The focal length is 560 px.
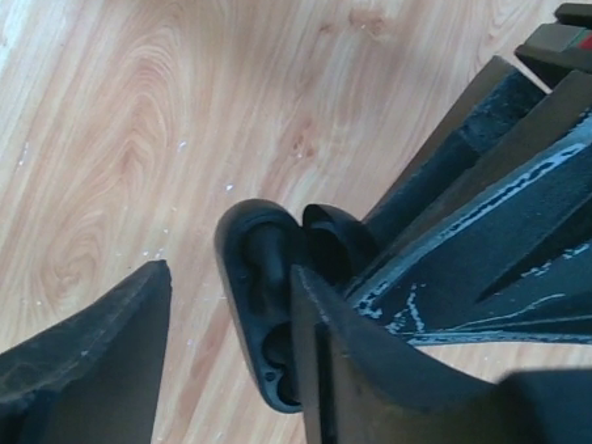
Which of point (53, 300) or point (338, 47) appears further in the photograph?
point (338, 47)

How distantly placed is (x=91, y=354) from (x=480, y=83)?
12.4 centimetres

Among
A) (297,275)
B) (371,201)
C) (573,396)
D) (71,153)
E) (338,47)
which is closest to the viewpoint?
(573,396)

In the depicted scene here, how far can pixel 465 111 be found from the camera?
15.3 centimetres

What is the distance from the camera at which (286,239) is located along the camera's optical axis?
15.1 centimetres

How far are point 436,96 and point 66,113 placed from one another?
0.247 metres

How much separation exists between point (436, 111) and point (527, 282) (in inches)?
11.39

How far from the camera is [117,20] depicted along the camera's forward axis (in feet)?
0.989

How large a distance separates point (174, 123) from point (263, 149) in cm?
5.9

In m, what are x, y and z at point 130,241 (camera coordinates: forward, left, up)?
(0.332, 0.100, -0.012)

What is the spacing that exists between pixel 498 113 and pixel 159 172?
22.6cm

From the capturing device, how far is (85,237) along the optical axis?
32.0 centimetres

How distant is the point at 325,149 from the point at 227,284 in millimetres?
230

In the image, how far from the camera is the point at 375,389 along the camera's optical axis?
0.069m

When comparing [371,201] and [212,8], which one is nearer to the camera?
[212,8]

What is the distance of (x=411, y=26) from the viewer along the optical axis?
37.8 cm

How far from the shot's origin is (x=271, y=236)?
0.491 ft

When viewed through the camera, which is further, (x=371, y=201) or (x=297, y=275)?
(x=371, y=201)

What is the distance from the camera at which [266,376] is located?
0.526 feet

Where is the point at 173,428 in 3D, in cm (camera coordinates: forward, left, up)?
(37.2, 8.2, -13.8)

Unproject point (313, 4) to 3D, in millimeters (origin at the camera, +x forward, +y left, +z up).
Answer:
(346, -10, 135)

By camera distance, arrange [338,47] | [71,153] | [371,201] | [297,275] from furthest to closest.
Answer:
1. [371,201]
2. [338,47]
3. [71,153]
4. [297,275]

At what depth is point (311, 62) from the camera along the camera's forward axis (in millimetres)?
354
